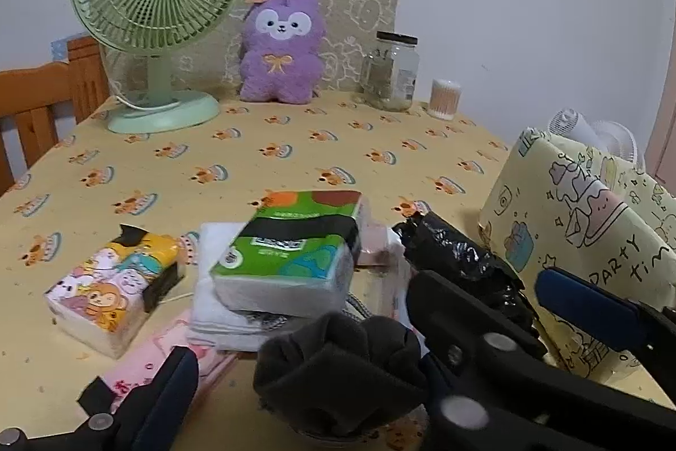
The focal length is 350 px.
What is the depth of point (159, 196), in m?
0.278
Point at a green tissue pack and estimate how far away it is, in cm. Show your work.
Pixel: (288, 254)
Edges: (222, 255), (358, 255)
Apparent size = 358 - 222 = 136 px
True size ≈ 6.0 cm
Distance = focal length × true size / apparent size = 350 × 6.0 / 136 = 15.4 cm
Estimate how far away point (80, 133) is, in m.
0.407
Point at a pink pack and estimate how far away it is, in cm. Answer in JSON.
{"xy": [143, 367], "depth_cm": 14.2}
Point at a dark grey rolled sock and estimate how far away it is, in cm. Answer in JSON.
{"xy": [339, 381], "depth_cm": 9.3}
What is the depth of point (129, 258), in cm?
17.6
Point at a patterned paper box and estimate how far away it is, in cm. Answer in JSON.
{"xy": [586, 231], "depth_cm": 14.6}
